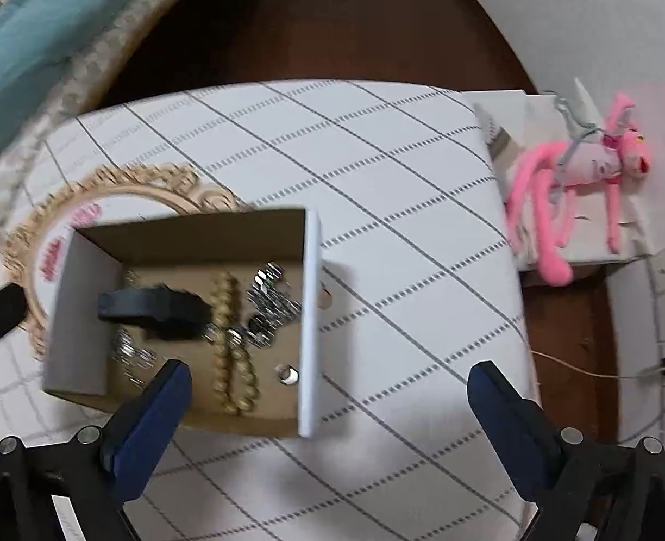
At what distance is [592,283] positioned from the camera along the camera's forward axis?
64.5 cm

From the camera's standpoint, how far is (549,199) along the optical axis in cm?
53.0

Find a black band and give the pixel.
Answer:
(152, 306)

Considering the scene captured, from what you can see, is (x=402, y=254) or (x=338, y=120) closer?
(x=402, y=254)

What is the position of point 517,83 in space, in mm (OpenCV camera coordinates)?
(653, -654, 914)

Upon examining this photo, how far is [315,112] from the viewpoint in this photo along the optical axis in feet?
0.985

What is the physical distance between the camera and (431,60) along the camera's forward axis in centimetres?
97.2

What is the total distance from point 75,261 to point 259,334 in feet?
0.486

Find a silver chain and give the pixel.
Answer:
(272, 301)

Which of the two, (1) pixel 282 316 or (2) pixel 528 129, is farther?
(2) pixel 528 129

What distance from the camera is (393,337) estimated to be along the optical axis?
8.92 inches

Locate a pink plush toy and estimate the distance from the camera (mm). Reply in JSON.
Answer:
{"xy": [582, 170], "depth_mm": 504}

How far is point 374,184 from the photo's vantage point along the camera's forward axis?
0.884 feet

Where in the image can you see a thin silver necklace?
(131, 353)

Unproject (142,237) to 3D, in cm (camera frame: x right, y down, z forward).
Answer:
(-13.1, -2.2, 20.6)

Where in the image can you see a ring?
(287, 375)

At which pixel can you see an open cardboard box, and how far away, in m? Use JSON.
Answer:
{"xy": [313, 312], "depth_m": 0.162}

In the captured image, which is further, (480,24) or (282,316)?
(480,24)

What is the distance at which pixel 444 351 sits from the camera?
0.221 m

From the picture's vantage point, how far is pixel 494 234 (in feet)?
0.819

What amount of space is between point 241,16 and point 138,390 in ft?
5.024

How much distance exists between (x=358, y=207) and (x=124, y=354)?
222 millimetres

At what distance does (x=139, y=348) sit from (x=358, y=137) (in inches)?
10.17
